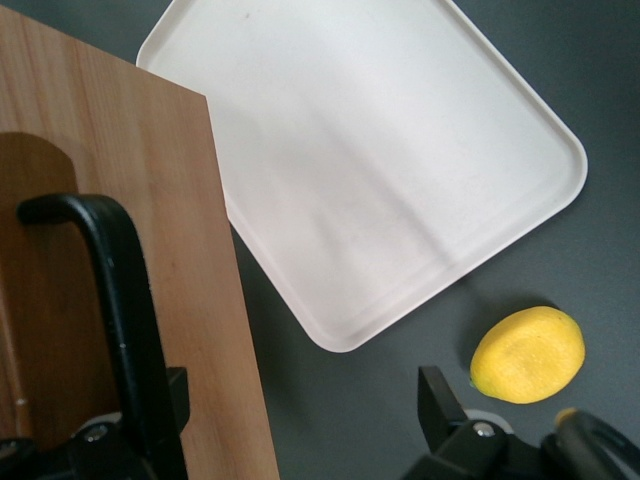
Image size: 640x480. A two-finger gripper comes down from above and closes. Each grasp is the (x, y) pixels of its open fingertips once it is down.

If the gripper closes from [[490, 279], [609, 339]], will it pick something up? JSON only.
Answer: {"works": false, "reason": "slips"}

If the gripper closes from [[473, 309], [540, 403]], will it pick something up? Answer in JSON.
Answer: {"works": true}

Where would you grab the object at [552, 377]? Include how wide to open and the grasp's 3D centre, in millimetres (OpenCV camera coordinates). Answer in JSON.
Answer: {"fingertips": [[468, 319], [582, 380]], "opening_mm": 89, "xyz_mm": [152, 83, 293]}

